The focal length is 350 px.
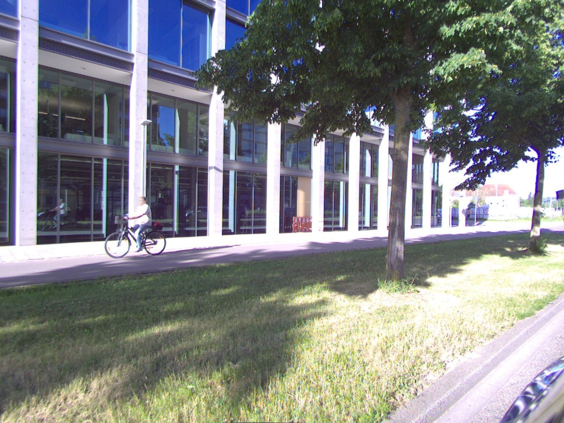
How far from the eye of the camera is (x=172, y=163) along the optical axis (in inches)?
659

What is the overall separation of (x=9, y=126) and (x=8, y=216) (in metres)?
3.54

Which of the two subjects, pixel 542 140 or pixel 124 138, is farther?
pixel 124 138

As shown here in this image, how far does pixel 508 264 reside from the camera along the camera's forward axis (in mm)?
9475

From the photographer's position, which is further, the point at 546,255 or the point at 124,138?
the point at 124,138

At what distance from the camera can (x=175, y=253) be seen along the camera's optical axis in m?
10.6

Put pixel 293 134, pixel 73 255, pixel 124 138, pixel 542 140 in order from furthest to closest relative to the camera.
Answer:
pixel 124 138
pixel 542 140
pixel 73 255
pixel 293 134

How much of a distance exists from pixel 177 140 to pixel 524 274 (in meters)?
16.3

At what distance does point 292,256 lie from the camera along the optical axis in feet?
35.8

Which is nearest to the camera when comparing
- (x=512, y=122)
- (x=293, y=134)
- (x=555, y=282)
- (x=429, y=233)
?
(x=555, y=282)

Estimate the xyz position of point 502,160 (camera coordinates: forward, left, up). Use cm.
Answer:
(1556, -940, 212)

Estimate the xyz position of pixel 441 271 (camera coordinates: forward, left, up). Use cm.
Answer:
(849, -374, -136)

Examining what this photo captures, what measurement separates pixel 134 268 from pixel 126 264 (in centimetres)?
60

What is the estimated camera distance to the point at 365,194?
28228 mm

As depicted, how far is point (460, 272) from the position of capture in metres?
8.18

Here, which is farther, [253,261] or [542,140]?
[542,140]

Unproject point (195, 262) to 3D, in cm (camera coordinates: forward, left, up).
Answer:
(926, 233, -130)

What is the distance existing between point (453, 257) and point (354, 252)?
291 cm

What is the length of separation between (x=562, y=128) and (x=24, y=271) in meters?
16.8

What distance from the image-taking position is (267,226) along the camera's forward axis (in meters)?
19.0

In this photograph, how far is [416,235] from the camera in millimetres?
20535

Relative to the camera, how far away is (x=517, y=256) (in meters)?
11.4

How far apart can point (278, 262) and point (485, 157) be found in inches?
368
